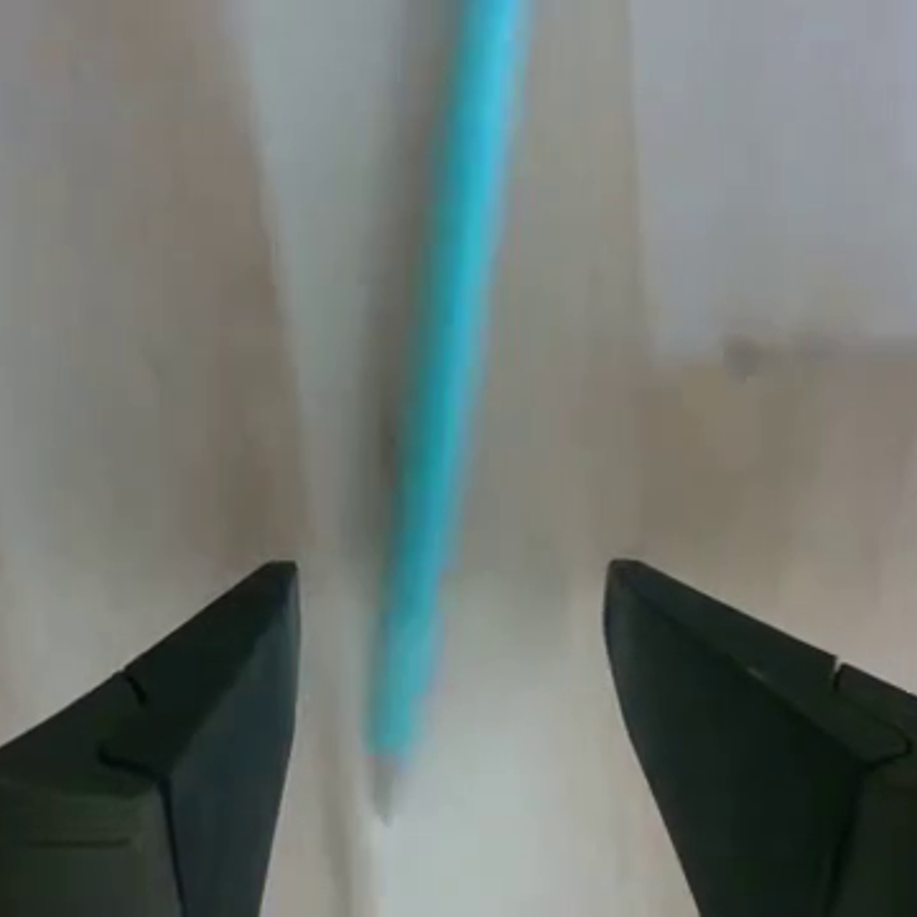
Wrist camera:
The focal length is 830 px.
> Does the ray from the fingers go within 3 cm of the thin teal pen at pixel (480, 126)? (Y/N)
N
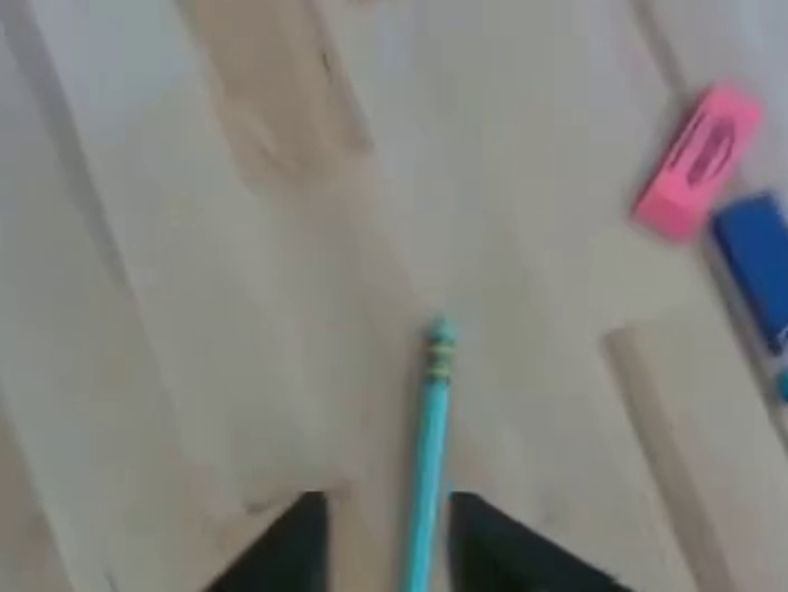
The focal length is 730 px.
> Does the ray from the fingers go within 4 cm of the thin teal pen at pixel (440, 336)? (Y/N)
Y
